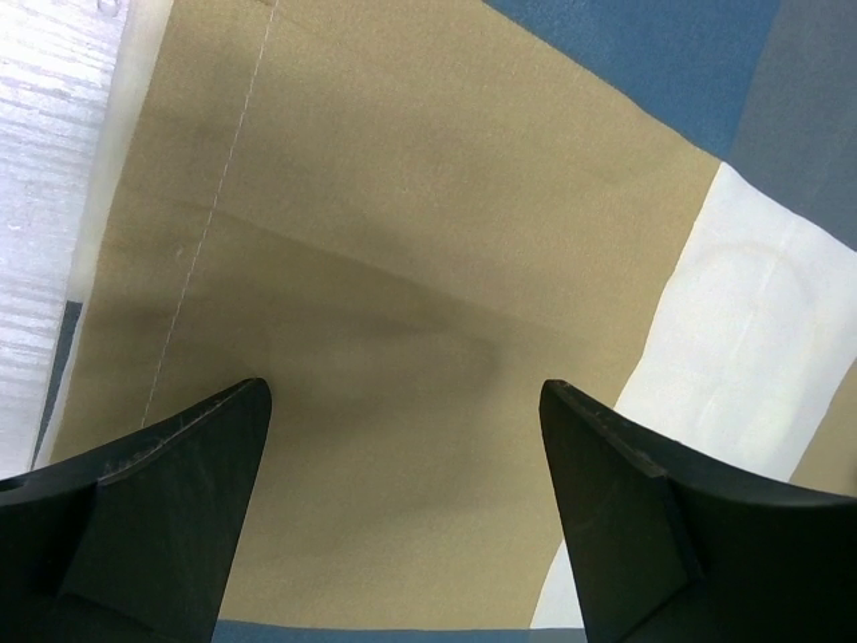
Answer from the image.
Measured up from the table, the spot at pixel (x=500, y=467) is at 0 millimeters.
